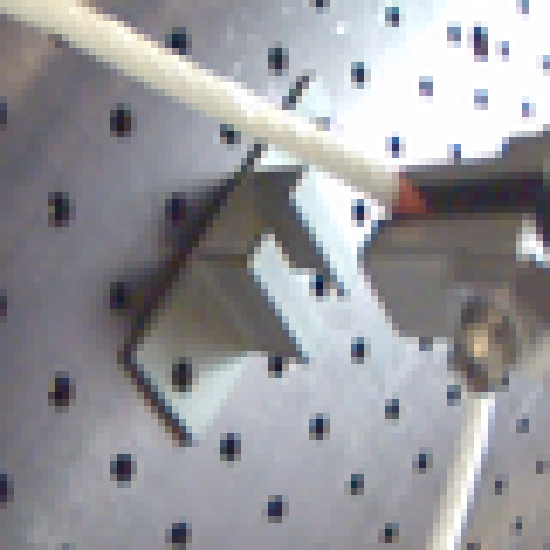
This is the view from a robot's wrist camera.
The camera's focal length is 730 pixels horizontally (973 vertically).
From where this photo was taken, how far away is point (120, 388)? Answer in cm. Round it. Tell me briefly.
19cm, roughly.
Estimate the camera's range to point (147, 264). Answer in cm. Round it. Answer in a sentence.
It's about 19cm away.
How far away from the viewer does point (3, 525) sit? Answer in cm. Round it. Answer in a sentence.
It's about 17cm away.
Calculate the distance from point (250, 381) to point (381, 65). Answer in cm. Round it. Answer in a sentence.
That's roughly 10cm.
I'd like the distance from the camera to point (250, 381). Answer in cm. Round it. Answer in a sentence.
The camera is 22cm from point (250, 381).
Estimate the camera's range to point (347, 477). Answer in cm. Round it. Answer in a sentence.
It's roughly 24cm from the lens.
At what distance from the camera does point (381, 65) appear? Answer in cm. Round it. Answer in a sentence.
That's 25cm.
